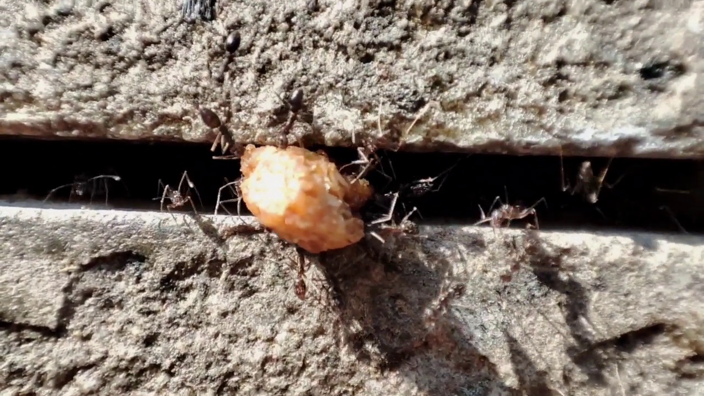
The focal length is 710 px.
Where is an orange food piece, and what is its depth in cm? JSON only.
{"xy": [302, 197], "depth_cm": 7.7}
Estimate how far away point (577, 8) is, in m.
0.08
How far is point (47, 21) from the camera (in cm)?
8.3
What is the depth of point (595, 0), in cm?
7.8
